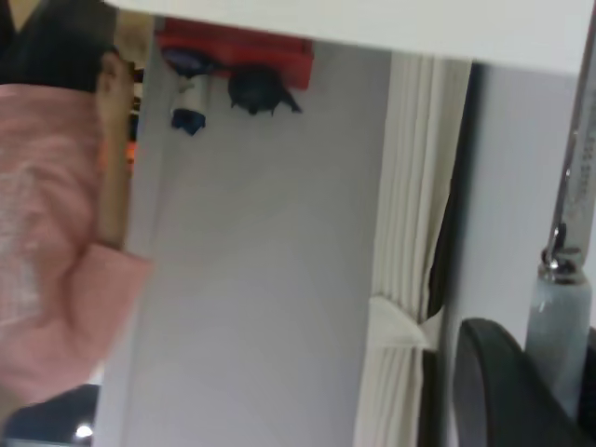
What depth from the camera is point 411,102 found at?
50.44 inches

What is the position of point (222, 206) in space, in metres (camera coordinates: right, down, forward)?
(-0.220, -0.065, 1.527)

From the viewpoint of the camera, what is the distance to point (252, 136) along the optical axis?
60.12 inches

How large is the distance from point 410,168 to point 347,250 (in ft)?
1.181

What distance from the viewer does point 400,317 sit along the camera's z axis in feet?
4.074

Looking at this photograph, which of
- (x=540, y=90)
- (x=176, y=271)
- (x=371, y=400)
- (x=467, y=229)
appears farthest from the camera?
(x=176, y=271)

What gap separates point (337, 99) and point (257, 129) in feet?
0.756

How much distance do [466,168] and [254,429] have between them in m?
0.879

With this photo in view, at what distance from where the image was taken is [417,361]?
4.045 feet

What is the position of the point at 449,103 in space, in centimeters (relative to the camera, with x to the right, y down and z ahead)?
(30.5, -26.7, 120.6)

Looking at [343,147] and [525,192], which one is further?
[343,147]

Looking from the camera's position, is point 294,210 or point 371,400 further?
point 294,210

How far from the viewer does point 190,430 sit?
5.024ft

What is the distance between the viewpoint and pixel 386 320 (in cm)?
127.2

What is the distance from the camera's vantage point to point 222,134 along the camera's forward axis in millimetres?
1524

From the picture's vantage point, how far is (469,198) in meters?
1.201

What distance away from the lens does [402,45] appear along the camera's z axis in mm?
644

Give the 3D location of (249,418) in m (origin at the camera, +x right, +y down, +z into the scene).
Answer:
(-0.148, 0.506, 1.537)

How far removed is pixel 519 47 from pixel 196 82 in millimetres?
991

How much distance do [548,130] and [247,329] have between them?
943mm

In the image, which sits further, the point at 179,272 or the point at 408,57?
the point at 179,272

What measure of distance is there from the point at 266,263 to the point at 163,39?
61.1cm

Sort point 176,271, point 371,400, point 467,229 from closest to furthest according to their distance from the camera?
point 467,229
point 371,400
point 176,271
